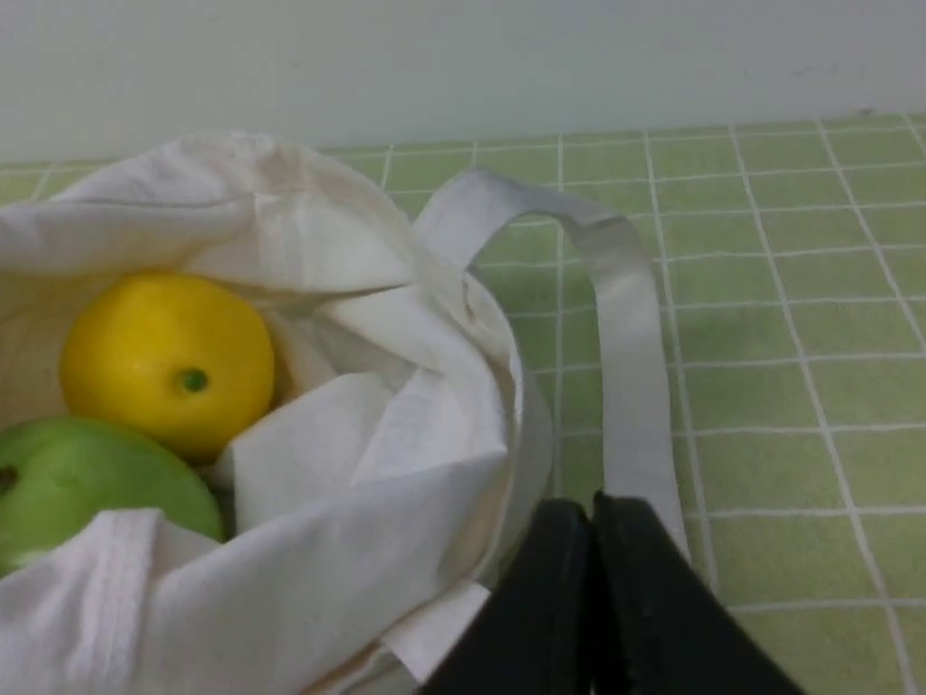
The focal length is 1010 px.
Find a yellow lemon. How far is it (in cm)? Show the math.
Location: (168, 359)
Endpoints: (76, 319), (276, 401)
Apparent size = sqrt((276 - 76)**2 + (401 - 319)**2) = 216 px
True size ~ 6.3 cm
Depth = focal length * true size / apparent size = 1010 * 6.3 / 216 = 29.5 cm
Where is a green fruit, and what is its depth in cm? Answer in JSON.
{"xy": [63, 488], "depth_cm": 25.1}
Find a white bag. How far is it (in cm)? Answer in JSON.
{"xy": [356, 515], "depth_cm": 23.5}
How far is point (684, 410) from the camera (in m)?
0.383
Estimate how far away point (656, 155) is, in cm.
55.4
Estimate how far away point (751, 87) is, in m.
0.574
